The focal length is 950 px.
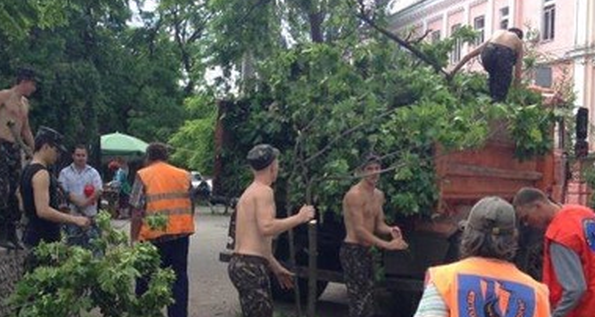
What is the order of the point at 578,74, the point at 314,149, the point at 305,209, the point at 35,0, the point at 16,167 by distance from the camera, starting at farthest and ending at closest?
the point at 578,74
the point at 35,0
the point at 16,167
the point at 314,149
the point at 305,209

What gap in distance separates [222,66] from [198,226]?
7.76 metres

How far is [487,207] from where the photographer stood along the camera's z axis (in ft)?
11.5

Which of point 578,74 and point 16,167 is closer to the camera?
point 16,167

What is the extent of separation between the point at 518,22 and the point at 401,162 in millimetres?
31958

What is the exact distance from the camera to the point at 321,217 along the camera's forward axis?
8572 mm

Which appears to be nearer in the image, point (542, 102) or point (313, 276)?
point (313, 276)

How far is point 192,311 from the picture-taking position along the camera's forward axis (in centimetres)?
969

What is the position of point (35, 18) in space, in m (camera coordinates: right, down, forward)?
(-3.50, -1.88, 12.49)

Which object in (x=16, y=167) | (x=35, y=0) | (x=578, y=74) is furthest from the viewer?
(x=578, y=74)

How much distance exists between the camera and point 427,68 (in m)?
8.69

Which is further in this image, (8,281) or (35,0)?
(35,0)

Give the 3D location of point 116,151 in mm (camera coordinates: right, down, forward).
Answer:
(-4812, -185, 25163)

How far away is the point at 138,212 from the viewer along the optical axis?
812cm

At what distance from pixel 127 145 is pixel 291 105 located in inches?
703

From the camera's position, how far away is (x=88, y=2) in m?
12.4

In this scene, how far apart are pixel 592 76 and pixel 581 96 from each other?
0.82 m

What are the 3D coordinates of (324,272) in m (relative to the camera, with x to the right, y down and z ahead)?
(0.24, 1.04, 8.82)

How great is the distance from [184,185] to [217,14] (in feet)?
27.9

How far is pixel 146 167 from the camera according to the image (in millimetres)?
8377

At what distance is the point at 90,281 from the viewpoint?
267 inches

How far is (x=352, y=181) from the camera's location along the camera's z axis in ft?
25.4

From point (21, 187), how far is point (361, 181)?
274 centimetres
